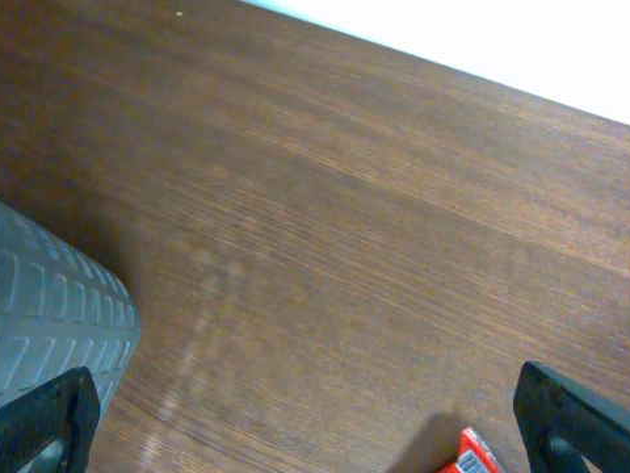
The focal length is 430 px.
The camera is separated from point (486, 155) by 414 millimetres.
The camera's distance to point (139, 147) comes out to 427 millimetres.
In camera coordinates, point (353, 166) has a depth of 415 millimetres.
Point (75, 146) lies at a distance from point (260, 55) of about 212 millimetres.
The z-distance from the camera to point (209, 176) is 416 millimetres.
Comparing how far point (244, 284) and point (260, 55) are from the camera, the farther is point (260, 55).
From point (244, 284) to point (353, 166) it is 153 millimetres.
